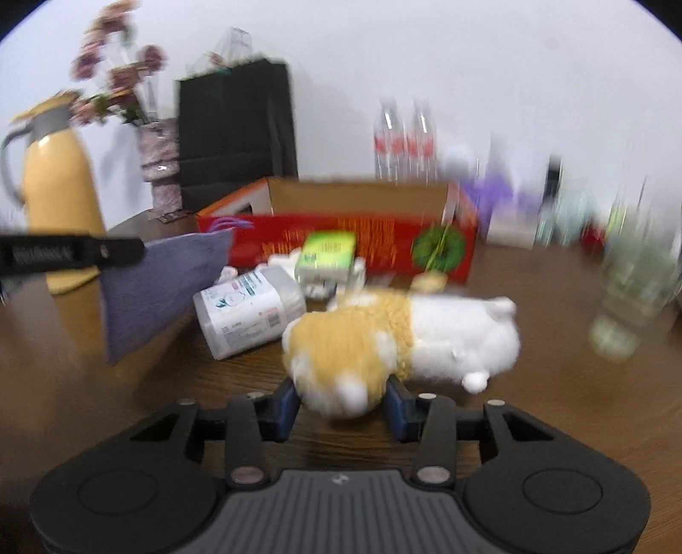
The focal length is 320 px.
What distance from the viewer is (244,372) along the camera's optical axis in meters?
0.23

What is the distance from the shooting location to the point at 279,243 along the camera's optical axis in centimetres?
34.1

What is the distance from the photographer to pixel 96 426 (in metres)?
0.17

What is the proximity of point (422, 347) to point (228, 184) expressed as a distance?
1.940ft

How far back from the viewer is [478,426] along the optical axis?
0.276 ft

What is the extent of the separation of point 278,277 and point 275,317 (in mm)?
38

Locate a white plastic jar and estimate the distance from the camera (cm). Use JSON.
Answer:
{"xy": [252, 309], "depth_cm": 22.6}

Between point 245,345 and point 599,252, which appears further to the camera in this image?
point 599,252

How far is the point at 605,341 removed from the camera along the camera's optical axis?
226mm

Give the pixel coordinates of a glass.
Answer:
(635,294)

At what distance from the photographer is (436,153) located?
551 mm

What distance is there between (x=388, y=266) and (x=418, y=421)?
0.844 ft

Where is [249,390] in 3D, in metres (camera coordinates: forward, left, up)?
(0.213, 0.066, -0.060)

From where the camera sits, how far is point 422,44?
0.46 m

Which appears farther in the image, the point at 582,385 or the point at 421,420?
the point at 582,385

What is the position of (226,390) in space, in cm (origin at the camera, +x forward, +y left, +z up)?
(21.1, 8.3, -6.0)

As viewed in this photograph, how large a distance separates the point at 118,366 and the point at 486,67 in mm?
757

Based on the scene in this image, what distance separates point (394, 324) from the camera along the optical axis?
141mm

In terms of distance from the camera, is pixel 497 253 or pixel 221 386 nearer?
pixel 221 386
